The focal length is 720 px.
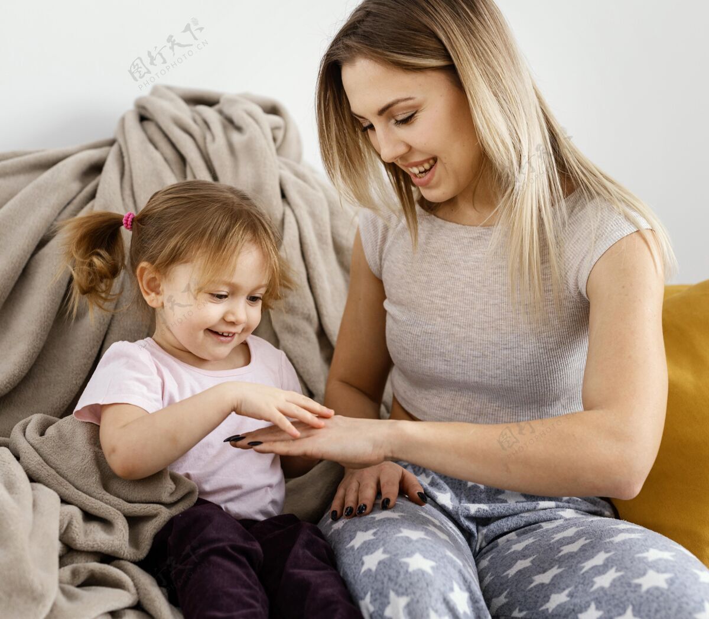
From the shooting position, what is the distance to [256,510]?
1104 mm

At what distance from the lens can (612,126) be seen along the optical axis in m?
2.00

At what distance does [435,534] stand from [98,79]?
1277mm

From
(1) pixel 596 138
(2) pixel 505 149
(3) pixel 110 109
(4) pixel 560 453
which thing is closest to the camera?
(4) pixel 560 453

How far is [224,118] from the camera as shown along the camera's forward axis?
61.7 inches

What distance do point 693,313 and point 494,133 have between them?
517 millimetres

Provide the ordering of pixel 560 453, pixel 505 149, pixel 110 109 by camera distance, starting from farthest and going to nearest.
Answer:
1. pixel 110 109
2. pixel 505 149
3. pixel 560 453

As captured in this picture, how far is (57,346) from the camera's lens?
1263mm

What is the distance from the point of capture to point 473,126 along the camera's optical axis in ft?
3.59

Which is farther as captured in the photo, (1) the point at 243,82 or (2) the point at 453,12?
(1) the point at 243,82

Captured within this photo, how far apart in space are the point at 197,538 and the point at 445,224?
2.07 ft

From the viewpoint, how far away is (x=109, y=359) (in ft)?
3.60

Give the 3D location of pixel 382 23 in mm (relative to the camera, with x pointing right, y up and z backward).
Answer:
(41, 419, -1059)

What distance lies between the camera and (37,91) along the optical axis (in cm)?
157

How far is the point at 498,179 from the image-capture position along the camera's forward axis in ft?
3.81

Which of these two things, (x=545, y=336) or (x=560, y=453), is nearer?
(x=560, y=453)

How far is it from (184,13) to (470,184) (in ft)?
2.97

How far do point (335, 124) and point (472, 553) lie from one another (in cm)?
73

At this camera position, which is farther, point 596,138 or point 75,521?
point 596,138

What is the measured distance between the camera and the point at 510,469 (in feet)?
2.96

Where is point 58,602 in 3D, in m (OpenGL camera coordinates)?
(-0.34, -0.33, -0.82)

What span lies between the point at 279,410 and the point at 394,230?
0.45 meters

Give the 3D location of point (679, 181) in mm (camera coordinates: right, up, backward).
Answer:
(896, 354, -1992)
